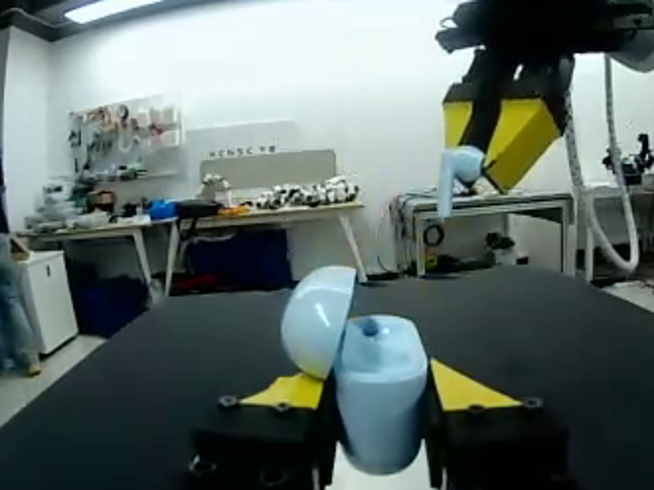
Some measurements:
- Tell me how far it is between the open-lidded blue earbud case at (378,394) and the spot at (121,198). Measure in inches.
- 140.7 in.
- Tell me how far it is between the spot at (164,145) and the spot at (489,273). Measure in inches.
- 118.6 in.
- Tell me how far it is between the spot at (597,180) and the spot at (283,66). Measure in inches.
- 105.1 in.
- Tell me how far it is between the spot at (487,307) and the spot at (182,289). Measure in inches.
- 100.4 in.
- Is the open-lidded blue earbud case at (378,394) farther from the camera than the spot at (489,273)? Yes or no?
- No.
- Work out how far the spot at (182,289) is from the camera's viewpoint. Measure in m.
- 2.758 m.
